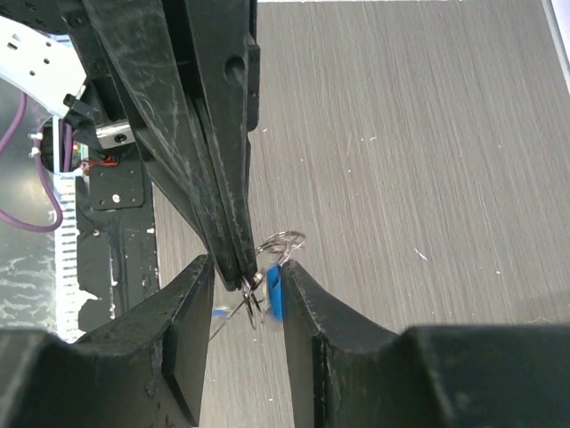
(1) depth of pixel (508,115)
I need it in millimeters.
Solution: 664 mm.
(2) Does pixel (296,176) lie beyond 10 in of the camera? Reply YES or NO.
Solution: YES
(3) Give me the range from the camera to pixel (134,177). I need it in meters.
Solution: About 0.509 m.
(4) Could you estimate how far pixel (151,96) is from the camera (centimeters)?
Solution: Looks like 12.5 cm.
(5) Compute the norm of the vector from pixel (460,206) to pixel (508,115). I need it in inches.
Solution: Estimated: 7.5 in.
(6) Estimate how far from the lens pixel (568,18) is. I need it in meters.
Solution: 0.724 m or so.
